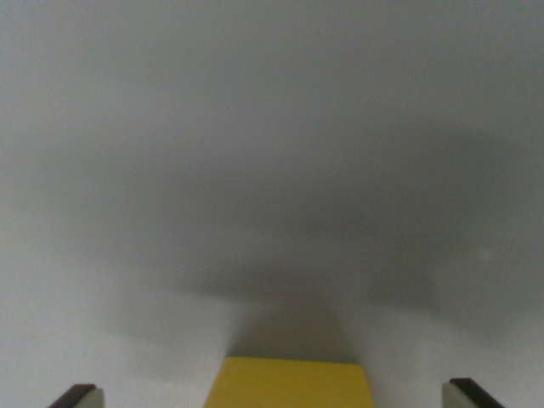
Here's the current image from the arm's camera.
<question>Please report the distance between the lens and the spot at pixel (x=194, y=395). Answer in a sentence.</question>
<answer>Seen from the camera, the spot at pixel (x=194, y=395) lies at a depth of 16.8 centimetres.</answer>
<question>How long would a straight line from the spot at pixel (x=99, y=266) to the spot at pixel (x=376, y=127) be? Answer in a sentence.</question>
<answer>The vector from the spot at pixel (x=99, y=266) to the spot at pixel (x=376, y=127) has a length of 9.6 centimetres.</answer>
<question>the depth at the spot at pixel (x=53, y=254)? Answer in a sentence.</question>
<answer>In camera coordinates, the spot at pixel (x=53, y=254) has a depth of 16.5 centimetres.</answer>
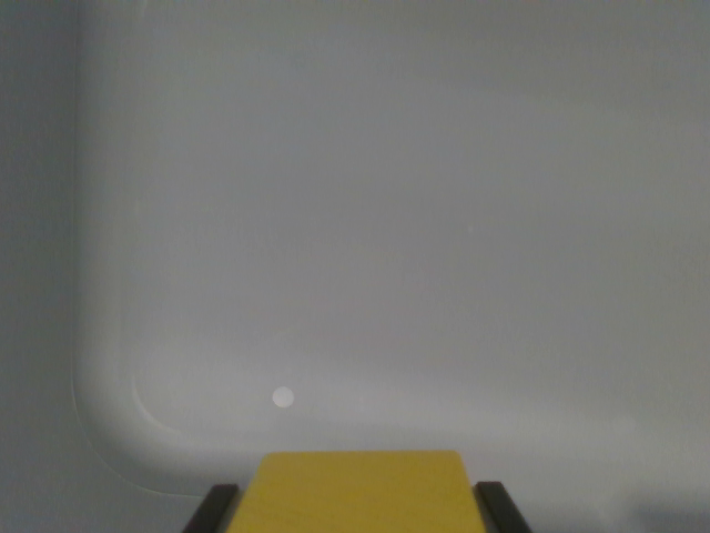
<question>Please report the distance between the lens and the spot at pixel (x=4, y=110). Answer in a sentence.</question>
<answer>Seen from the camera, the spot at pixel (x=4, y=110) lies at a depth of 42.3 centimetres.</answer>
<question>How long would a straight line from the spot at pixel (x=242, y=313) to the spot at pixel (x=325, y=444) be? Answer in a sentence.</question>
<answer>The vector from the spot at pixel (x=242, y=313) to the spot at pixel (x=325, y=444) has a length of 11.5 centimetres.</answer>
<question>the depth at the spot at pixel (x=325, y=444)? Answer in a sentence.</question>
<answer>In camera coordinates, the spot at pixel (x=325, y=444) has a depth of 50.4 centimetres.</answer>
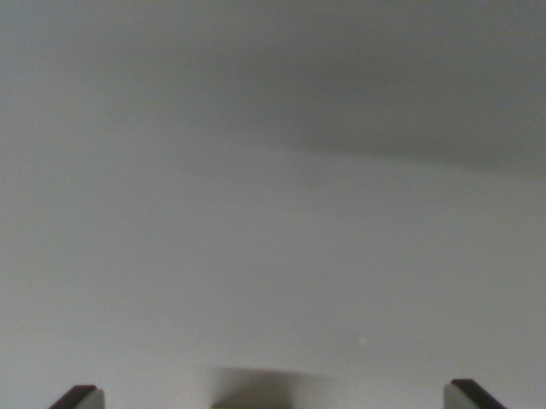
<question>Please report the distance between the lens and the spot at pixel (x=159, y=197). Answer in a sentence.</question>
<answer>Seen from the camera, the spot at pixel (x=159, y=197) lies at a depth of 26.3 centimetres.</answer>
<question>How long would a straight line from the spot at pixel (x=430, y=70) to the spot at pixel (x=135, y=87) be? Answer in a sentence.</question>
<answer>The vector from the spot at pixel (x=430, y=70) to the spot at pixel (x=135, y=87) has a length of 14.5 centimetres.</answer>
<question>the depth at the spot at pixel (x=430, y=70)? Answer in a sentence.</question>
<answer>In camera coordinates, the spot at pixel (x=430, y=70) has a depth of 25.4 centimetres.</answer>
